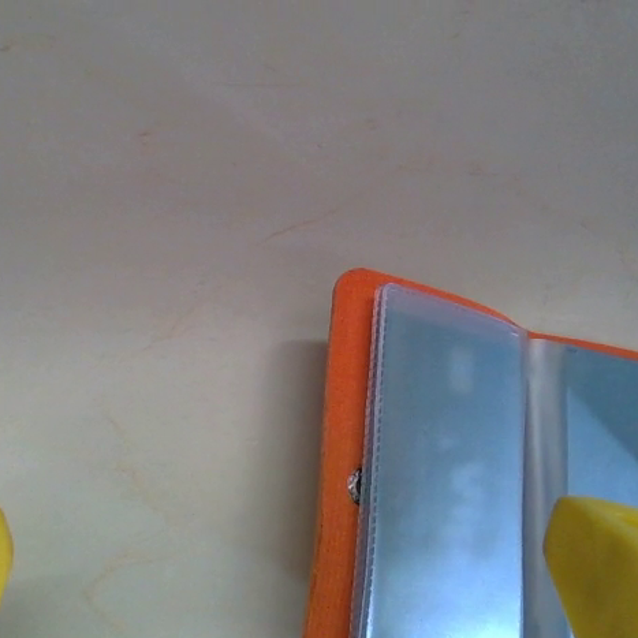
Question: how far is the hand from the card holder at pixel (444, 477) at the finger tips
a) 31 mm
b) 52 mm
Answer: b) 52 mm

